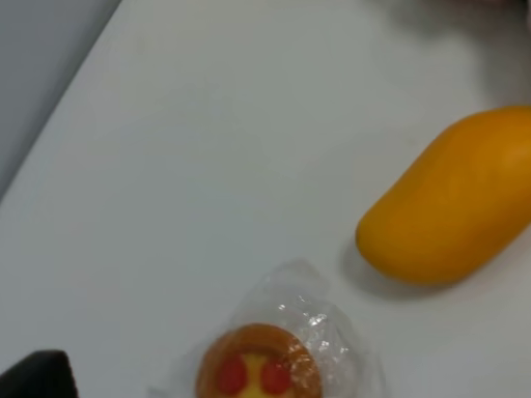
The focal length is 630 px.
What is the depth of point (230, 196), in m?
0.403
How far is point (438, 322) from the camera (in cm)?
33.9
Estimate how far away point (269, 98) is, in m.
0.415
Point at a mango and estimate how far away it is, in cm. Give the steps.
Pixel: (491, 173)
Endpoints: (426, 148), (514, 236)
Span in the image = sqrt((514 - 426)^2 + (236 - 148)^2) = 124 px
Actual span ≈ 6.3 cm
Distance = focal length * actual span / span in the image = 630 * 6.3 / 124 = 32.0 cm
